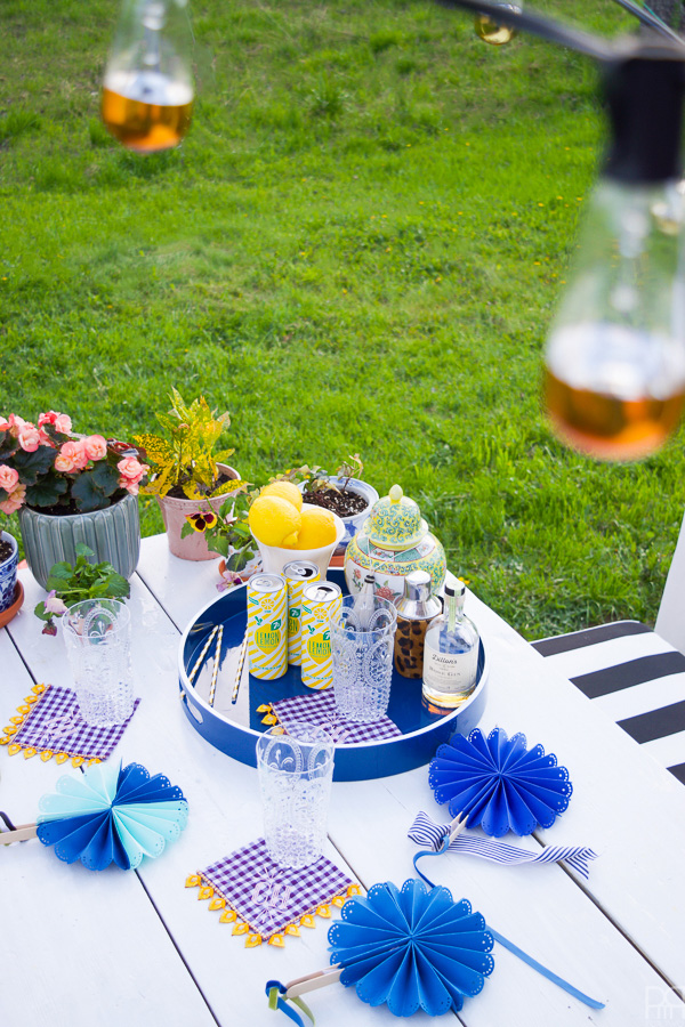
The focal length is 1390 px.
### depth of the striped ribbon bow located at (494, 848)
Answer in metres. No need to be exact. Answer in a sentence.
The striped ribbon bow located at (494, 848) appears at a camera distance of 1.7 metres.

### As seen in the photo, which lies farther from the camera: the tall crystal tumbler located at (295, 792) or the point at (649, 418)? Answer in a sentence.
When the tall crystal tumbler located at (295, 792) and the point at (649, 418) are compared by camera distance, the farther is the tall crystal tumbler located at (295, 792).

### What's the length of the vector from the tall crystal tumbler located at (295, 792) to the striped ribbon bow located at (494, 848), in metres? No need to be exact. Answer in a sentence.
Between the tall crystal tumbler located at (295, 792) and the striped ribbon bow located at (494, 848), the distance is 0.3 metres.

